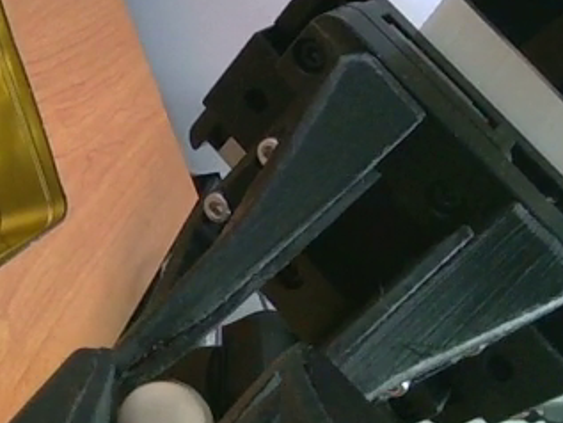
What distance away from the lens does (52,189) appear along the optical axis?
1.303 feet

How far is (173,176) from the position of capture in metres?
0.68

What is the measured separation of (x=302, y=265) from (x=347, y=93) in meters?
0.05

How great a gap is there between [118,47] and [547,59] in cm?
54.6

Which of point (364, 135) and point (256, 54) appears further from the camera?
point (256, 54)

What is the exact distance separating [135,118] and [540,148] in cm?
51.6

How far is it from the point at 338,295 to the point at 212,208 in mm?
36

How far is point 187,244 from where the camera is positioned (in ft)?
0.51

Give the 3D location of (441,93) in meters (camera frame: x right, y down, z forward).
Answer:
(0.032, -0.024, 0.145)

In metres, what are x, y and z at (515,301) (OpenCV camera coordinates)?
(0.040, 0.015, 0.127)

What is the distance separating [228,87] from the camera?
0.17m

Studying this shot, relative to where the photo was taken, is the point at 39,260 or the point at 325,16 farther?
the point at 39,260

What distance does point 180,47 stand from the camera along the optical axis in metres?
0.74

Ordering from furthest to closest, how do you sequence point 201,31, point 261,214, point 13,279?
point 201,31
point 13,279
point 261,214

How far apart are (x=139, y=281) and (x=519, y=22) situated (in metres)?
0.49

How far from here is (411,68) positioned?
14.4cm

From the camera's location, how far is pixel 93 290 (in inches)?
19.98

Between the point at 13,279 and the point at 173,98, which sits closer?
the point at 13,279

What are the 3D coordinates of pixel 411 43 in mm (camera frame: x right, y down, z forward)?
(28, -37, 152)

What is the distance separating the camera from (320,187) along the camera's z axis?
0.400 ft

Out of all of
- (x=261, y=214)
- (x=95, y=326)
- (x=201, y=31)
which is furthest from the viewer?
(x=201, y=31)

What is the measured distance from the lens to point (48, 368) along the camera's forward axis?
440mm

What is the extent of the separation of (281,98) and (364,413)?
0.322 ft
